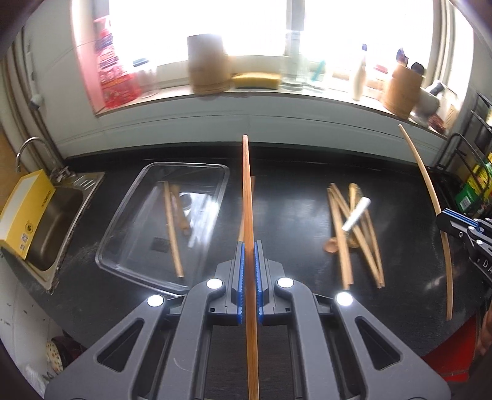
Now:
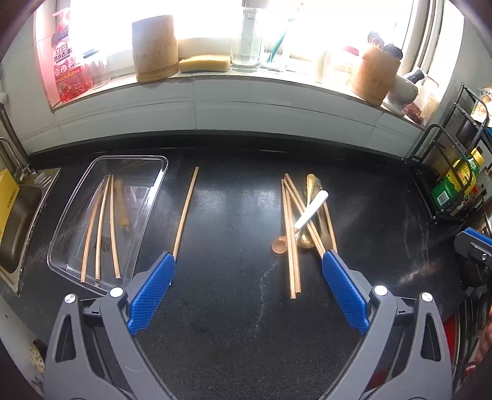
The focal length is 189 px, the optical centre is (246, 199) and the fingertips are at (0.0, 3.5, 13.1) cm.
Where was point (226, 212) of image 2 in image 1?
[279, 217]
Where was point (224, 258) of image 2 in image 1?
[282, 257]
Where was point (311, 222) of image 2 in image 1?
[356, 225]
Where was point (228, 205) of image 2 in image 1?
[280, 210]
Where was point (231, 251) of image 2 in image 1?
[287, 250]
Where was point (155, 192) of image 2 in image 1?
[218, 198]
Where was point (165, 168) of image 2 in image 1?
[226, 176]
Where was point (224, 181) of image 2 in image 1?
[276, 189]
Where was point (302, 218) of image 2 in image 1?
[349, 221]
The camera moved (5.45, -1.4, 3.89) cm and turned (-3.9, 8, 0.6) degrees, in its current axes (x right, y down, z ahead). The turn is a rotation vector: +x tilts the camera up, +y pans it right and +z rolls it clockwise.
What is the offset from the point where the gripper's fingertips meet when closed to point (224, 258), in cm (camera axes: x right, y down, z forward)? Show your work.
Match in image 1: (282, 257)
Lens distortion: too large to triangulate
Estimated depth ≈ 27.9 cm
Right of the camera ≈ -3.4 cm
Down from the camera ≈ 9.0 cm
Offset = (right, down, depth) - fingertips = (-3.4, 9.0, 27.9) - (0.0, 3.5, 13.1) = (-3.4, 5.5, 14.8) cm
Between the fingers? no
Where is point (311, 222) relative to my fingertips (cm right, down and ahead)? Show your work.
Match in image 1: (356, 225)
Lens distortion: too large to triangulate
Estimated depth ≈ 31.5 cm
Right of the camera ≈ 11.4 cm
Down from the camera ≈ 3.9 cm
Offset = (right, down, depth) - fingertips = (11.4, 3.9, 31.5) - (0.0, 3.5, 13.1) = (11.4, 0.4, 18.4) cm
Between the fingers? no
